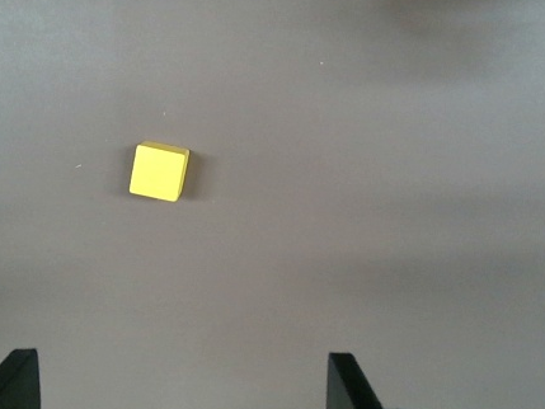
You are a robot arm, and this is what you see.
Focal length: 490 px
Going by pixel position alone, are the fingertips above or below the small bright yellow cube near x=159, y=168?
In the photo, the fingertips are below the small bright yellow cube near x=159, y=168.
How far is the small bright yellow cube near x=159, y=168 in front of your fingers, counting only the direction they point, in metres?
That'd be 0.333 metres.
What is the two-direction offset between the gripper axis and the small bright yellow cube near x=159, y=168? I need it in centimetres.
Go 4.7 centimetres left and 3.9 centimetres up.
